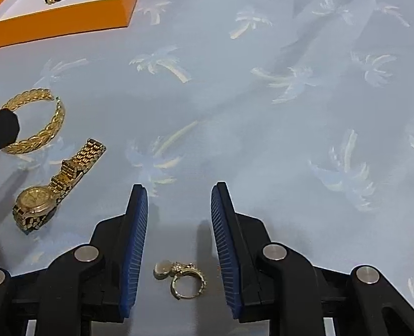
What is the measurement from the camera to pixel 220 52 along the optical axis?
0.23 meters

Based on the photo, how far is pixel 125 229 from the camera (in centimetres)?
9.1

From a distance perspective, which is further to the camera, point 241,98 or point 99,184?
point 241,98

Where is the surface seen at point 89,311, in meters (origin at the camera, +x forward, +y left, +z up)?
(0.065, 0.027, -0.036)

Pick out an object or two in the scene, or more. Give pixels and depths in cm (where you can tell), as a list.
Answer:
- small gold earring [185, 275]: 13.5 cm
- bangle [40, 123]

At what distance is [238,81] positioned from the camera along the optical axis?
0.21 m

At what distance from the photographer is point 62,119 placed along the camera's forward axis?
19.5cm

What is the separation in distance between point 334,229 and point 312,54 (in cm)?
14.1

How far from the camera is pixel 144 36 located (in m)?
0.25

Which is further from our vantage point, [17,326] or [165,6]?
[165,6]

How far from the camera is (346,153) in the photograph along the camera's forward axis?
167 millimetres

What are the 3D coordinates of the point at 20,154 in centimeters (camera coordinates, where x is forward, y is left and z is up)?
(17.9, 12.3, 0.5)

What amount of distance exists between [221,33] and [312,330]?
0.24 m

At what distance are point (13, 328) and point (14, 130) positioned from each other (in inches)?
4.39

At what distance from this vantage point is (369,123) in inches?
7.03

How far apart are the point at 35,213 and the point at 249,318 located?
12.1 centimetres

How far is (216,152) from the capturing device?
173 millimetres

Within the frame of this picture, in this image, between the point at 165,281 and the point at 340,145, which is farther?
the point at 340,145
